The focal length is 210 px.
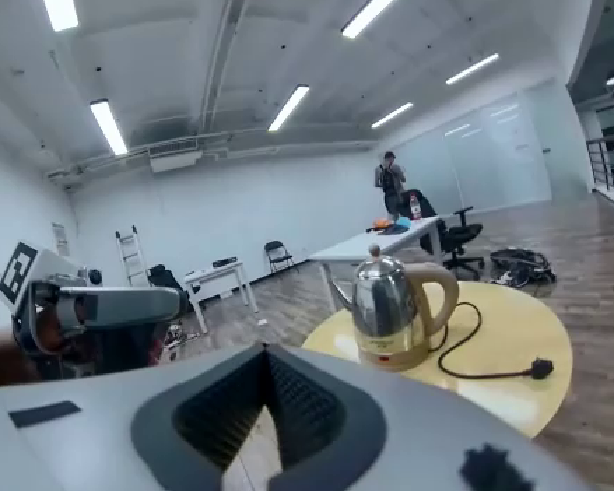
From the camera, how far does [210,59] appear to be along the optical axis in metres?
2.091

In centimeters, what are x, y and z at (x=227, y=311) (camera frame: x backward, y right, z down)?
(-328.2, -130.9, 111.8)

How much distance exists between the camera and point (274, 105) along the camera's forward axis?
13.744ft

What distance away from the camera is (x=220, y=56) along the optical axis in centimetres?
206.4

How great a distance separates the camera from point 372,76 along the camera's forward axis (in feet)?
13.806

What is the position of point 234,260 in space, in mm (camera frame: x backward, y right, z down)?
(-2918, -1044, 228)

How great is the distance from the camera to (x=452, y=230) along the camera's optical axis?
6.763ft

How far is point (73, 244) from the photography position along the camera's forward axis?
250.6 cm

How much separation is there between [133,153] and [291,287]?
3.830 meters

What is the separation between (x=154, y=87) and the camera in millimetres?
2115

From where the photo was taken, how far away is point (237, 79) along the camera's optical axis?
2929mm

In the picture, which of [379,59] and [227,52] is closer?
[227,52]

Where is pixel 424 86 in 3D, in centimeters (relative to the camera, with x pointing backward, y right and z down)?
(-476.3, 340.0, -429.0)

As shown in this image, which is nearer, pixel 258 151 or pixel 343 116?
pixel 258 151

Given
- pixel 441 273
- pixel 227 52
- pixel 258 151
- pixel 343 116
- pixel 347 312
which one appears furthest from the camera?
pixel 343 116

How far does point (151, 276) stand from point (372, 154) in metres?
7.044

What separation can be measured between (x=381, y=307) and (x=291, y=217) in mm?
4696

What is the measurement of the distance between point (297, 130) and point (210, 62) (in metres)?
2.946

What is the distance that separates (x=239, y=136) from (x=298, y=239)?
8.920 ft

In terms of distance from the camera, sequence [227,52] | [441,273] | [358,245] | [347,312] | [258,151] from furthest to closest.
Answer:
[258,151], [227,52], [358,245], [347,312], [441,273]

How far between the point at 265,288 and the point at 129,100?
3991 mm

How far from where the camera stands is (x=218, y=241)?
412.8 cm

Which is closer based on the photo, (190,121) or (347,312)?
(347,312)
